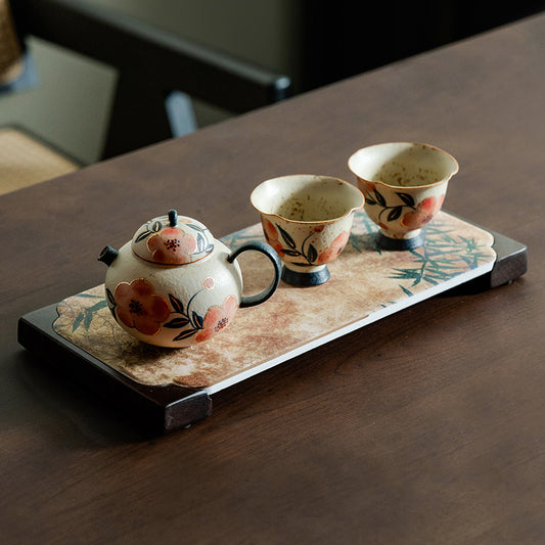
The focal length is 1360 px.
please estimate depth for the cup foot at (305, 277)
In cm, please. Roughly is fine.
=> The depth is 91 cm.
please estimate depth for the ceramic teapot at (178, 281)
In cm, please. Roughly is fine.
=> The depth is 81 cm.
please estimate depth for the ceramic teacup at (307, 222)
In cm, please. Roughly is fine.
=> The depth is 88 cm.
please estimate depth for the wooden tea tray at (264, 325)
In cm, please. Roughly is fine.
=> The depth is 87 cm.
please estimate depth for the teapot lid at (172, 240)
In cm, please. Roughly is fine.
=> The depth is 81 cm.
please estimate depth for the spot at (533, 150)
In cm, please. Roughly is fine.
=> The depth is 116 cm.
